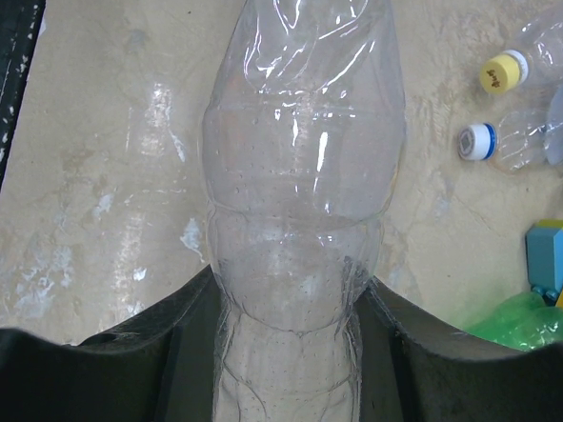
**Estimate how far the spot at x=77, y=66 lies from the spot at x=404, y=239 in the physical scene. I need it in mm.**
Approximately 295 mm.

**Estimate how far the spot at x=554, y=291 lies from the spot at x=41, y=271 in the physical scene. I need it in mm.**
Approximately 404 mm.

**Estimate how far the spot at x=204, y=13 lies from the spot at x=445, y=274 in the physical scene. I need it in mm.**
Approximately 298 mm.

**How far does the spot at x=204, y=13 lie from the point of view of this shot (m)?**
That's 0.311 m.

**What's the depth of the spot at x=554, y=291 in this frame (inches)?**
About 11.9 in.

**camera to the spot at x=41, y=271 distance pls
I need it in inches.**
Approximately 10.7 in.

